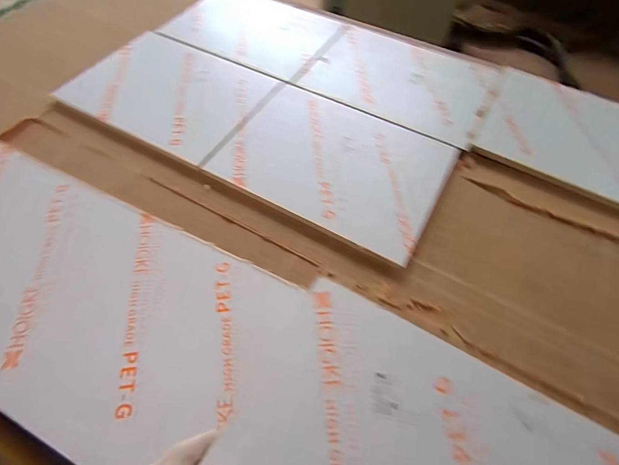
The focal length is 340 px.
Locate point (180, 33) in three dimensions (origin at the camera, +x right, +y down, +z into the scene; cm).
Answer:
(-38.0, -58.5, 101.3)

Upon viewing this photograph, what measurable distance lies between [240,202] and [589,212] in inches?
27.81

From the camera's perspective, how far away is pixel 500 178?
2.474 feet

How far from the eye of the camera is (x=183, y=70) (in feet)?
3.02

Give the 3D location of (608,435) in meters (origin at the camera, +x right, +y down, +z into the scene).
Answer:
(0.353, 0.238, 0.404)

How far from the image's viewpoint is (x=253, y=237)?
678mm

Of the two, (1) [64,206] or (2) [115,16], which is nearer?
(1) [64,206]

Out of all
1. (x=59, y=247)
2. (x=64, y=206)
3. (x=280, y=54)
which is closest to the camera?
(x=59, y=247)

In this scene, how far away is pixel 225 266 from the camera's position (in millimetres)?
621

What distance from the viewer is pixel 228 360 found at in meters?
0.54

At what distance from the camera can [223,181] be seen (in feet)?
2.40

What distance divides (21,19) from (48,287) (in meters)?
1.08

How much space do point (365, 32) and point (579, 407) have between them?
3.338 ft

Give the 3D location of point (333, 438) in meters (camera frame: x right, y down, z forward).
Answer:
(0.028, 0.244, 0.408)

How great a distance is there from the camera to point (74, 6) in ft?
4.02

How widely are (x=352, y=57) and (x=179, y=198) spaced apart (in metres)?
0.61

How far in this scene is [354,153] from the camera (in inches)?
30.50

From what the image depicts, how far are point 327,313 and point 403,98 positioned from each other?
2.032 ft

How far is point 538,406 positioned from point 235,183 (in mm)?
625

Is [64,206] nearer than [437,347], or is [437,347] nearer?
[437,347]

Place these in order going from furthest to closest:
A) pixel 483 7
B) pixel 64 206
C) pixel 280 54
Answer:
1. pixel 483 7
2. pixel 280 54
3. pixel 64 206

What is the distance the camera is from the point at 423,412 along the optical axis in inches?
18.11
